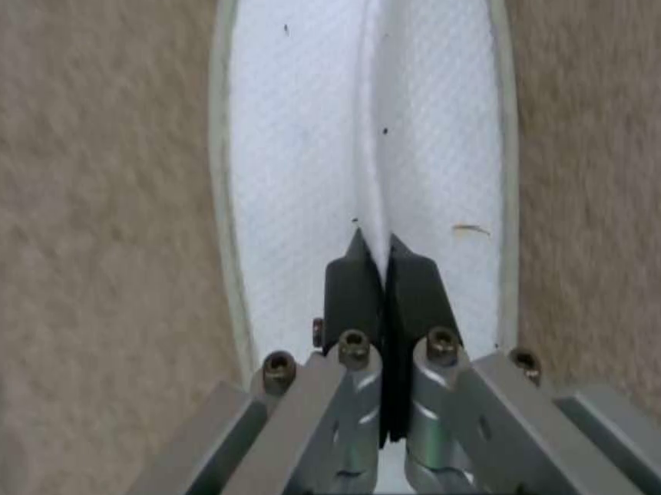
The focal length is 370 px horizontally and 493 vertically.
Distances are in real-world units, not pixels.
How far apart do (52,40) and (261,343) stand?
0.538ft

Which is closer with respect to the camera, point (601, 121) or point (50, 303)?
point (601, 121)

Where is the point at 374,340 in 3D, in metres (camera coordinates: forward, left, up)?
(0.098, -0.012, -0.019)

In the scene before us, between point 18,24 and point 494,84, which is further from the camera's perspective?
point 18,24

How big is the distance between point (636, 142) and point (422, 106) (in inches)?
2.94

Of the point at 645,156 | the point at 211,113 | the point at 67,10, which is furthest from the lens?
the point at 67,10

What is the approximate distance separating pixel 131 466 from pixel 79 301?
66mm

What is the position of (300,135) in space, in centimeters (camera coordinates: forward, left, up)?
(15.4, 1.2, 3.5)

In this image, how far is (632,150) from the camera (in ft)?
0.412

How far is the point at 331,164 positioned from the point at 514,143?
72mm

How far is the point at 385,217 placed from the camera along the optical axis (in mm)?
134

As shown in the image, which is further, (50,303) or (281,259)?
(50,303)

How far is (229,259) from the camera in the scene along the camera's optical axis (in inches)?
6.37

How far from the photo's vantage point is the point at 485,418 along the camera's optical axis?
0.249ft

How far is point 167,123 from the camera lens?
0.175 meters

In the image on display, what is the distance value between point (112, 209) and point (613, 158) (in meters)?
0.213

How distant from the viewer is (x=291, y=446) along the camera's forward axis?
6.5 centimetres

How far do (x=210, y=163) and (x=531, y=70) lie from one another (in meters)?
0.132

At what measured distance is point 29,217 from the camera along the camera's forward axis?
0.195 m

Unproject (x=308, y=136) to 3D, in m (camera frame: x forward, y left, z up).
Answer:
(0.154, 0.009, 0.035)

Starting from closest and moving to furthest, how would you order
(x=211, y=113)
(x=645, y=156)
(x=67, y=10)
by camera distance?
(x=645, y=156) → (x=211, y=113) → (x=67, y=10)

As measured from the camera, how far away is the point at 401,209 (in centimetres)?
14.9

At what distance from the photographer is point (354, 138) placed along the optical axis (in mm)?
145
